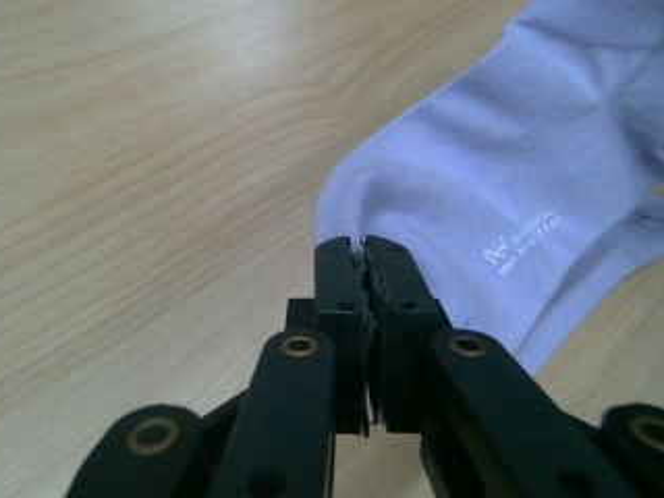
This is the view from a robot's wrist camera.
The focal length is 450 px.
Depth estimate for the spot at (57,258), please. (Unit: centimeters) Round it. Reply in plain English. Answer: The range from the camera to the spot at (57,258) is 19 cm.
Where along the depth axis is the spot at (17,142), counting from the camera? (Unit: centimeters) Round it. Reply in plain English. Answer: Measured from the camera, the spot at (17,142) is 21 cm away.
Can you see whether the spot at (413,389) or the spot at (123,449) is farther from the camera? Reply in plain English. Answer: Of the spot at (413,389) and the spot at (123,449), the more remote from the camera is the spot at (413,389).
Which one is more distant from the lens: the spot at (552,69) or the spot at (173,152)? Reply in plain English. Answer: Comparing the spot at (552,69) with the spot at (173,152), the object at greater depth is the spot at (173,152).
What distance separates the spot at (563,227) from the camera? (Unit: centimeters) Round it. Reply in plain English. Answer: The distance from the camera to the spot at (563,227) is 15 cm.
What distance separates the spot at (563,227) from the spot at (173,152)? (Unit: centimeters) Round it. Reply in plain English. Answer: The distance from the spot at (563,227) to the spot at (173,152) is 18 cm.
